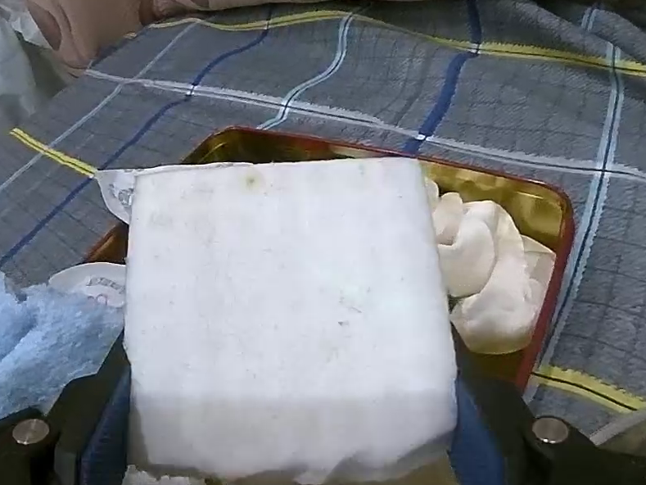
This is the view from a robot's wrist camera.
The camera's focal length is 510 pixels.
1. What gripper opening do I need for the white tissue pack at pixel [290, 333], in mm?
about 69 millimetres
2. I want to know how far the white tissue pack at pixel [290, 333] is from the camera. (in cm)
about 10.0 centimetres
